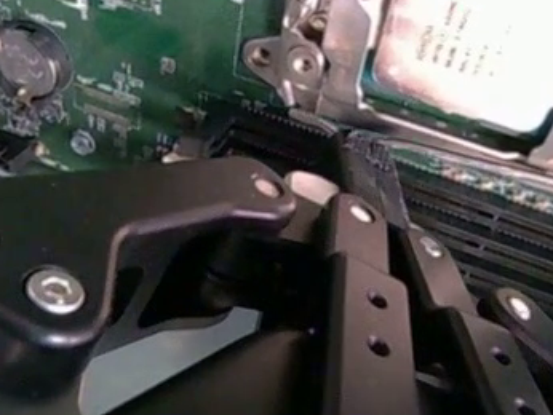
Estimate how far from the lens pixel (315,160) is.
The depth of pixel (315,160) is 0.164 m.
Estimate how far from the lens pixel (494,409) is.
The depth of pixel (494,409) is 0.081 m.
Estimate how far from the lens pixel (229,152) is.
The depth of pixel (229,152) is 0.170 m.
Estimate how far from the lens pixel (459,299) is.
The depth of pixel (459,299) is 0.111 m.
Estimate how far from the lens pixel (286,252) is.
The depth of pixel (286,252) is 0.111 m.
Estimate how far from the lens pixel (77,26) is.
The depth of pixel (77,26) is 0.171 m.
